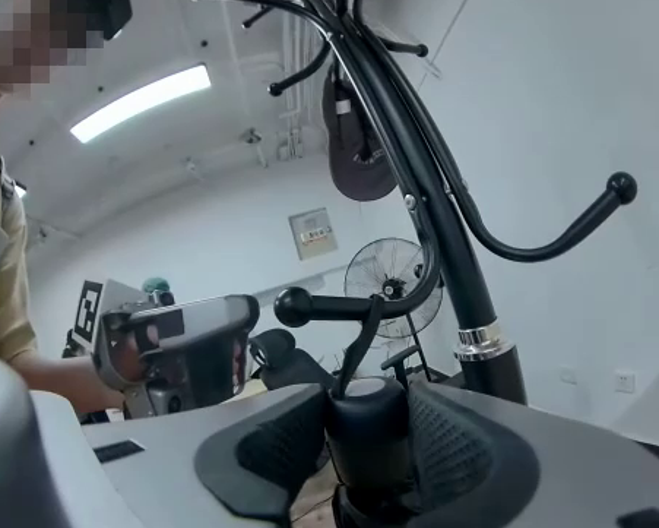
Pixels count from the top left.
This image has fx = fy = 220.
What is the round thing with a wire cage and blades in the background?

A fan

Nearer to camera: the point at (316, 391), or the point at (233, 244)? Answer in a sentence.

Of the point at (316, 391) and the point at (233, 244), the lower depth value goes to the point at (316, 391).

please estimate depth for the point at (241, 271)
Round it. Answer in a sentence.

The point at (241, 271) appears at a camera distance of 2.6m.

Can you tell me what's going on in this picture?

A gripper's dark jaws are around a black cylindrical object with a strap near a black rack with curved, ball-tipped hooks, while a person holds a grey device on the left in a white-walled room.

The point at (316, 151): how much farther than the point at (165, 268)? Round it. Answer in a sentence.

In this image, the point at (316, 151) is behind the point at (165, 268) by roughly 0.5m.

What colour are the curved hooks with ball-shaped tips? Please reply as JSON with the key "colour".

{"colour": "black"}

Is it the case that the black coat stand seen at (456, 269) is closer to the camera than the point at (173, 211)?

Yes

